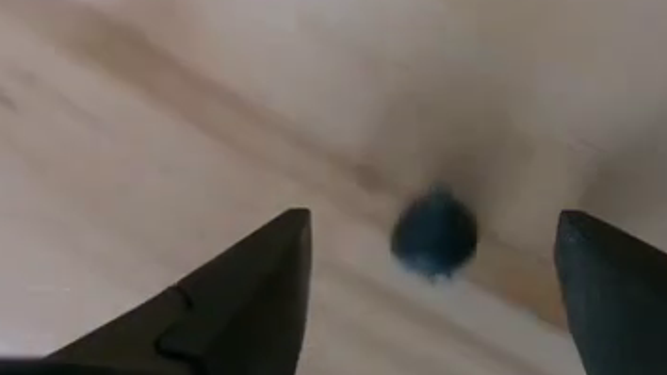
- Find the real distance, not the image one, between the tiny dark berry at <438, 238> and the spot at <511, 319>. Reply in plain English.
- 2.4 cm
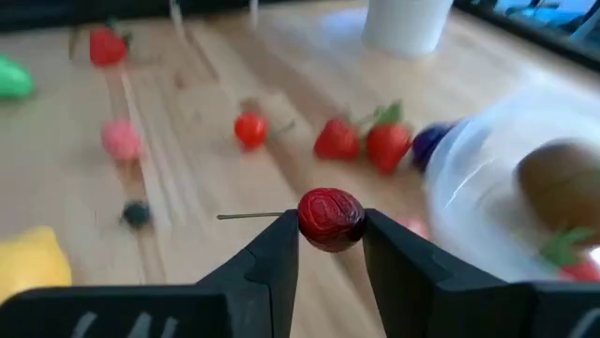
- Find the real distance, not the image one, between the small dark red cherry at <330, 218> and the spot at <472, 40>. Reply in plain English.
- 42.9 cm
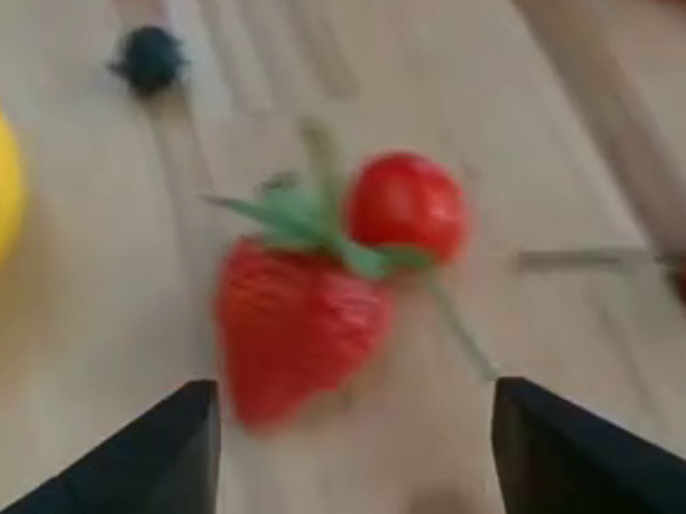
- Find the real distance, not the image one, between the spot at <580, 370> and the spot at <275, 61>. Reply in plain English.
- 10.1 cm
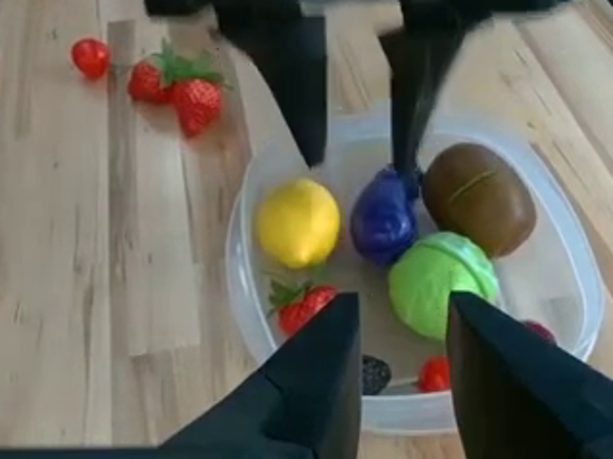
- Find the real distance, not the image one, between the brown kiwi at <475, 194> and the spot at <202, 116>. Reply in plain English.
- 18.4 cm
